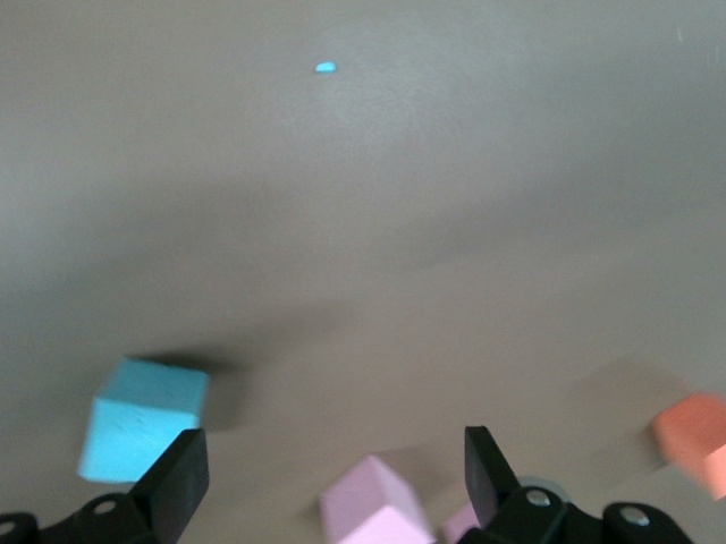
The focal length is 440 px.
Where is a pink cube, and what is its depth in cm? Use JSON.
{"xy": [369, 507], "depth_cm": 34.8}
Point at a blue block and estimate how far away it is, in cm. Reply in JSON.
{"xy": [150, 401], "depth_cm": 28.8}
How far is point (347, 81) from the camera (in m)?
0.304
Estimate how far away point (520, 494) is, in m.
0.107
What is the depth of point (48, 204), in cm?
28.8
